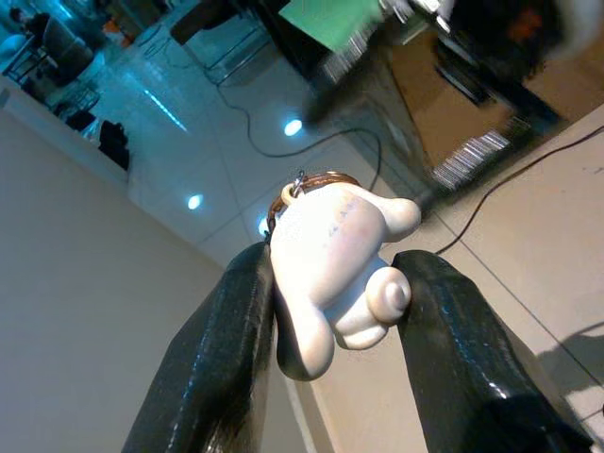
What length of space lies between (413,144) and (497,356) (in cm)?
96.5

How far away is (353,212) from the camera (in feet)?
0.292

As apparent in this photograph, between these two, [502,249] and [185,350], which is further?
[502,249]

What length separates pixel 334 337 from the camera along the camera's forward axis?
92mm

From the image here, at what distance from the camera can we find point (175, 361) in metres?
0.062

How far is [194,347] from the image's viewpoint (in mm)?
62

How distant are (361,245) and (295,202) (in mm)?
19

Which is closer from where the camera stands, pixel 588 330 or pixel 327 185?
pixel 327 185

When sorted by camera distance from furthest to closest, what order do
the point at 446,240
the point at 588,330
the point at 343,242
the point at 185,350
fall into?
the point at 446,240
the point at 588,330
the point at 343,242
the point at 185,350

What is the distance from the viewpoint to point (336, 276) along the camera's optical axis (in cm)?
8.3

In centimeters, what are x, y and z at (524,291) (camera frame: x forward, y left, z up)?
(86.3, -49.2, -14.2)

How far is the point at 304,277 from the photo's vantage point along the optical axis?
84mm

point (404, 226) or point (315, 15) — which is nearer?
point (404, 226)

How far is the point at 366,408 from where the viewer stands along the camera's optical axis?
2.925 ft

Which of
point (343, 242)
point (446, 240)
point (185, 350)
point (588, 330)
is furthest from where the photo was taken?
point (446, 240)

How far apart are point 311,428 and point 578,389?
1.776 ft

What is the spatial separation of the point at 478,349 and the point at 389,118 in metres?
1.034

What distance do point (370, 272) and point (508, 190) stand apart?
1.054 meters

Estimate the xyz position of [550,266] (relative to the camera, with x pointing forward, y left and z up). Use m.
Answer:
(0.863, -0.552, -0.087)

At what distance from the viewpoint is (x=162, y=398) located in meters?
0.057

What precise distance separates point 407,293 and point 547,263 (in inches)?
37.17

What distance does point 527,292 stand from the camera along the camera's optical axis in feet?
2.820

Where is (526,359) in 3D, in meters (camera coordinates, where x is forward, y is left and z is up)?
(0.063, -0.036, -0.021)
